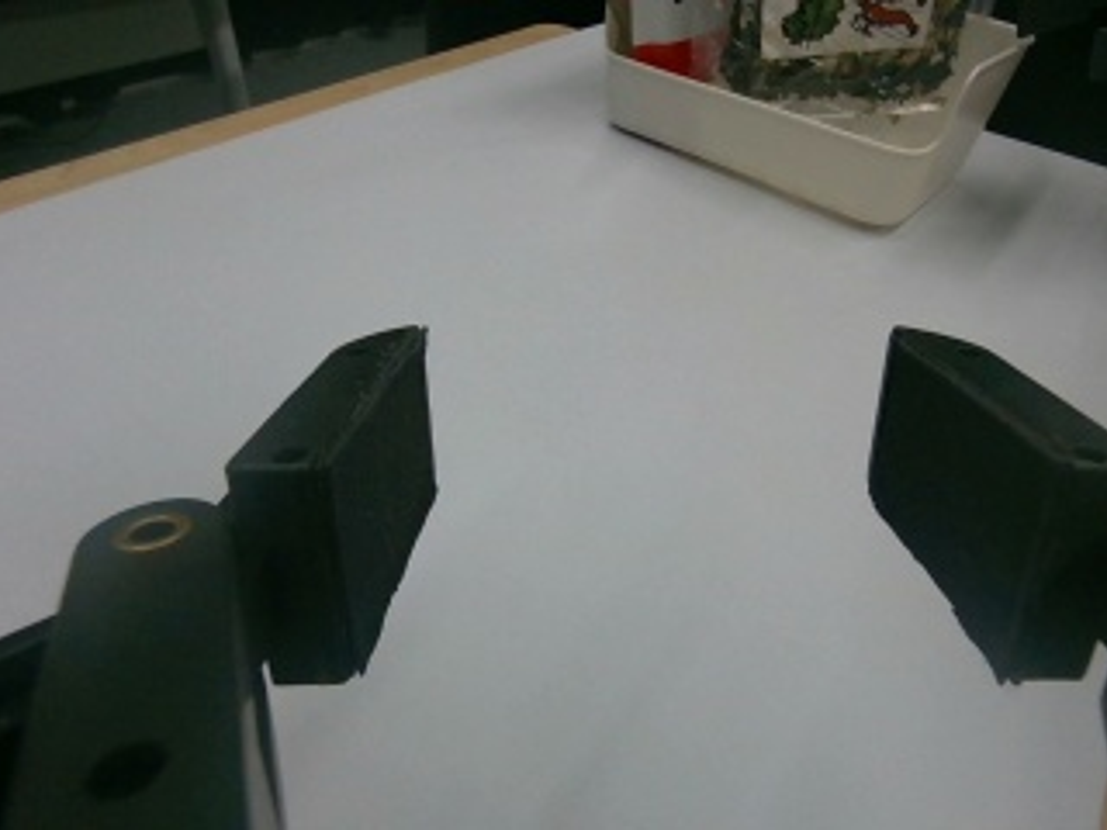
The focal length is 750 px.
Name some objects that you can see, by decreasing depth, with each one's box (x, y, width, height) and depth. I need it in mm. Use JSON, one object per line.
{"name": "clear plastic snack bag", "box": [716, 0, 253, 114], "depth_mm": 437}
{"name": "white plastic tray", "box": [609, 14, 422, 211], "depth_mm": 410}

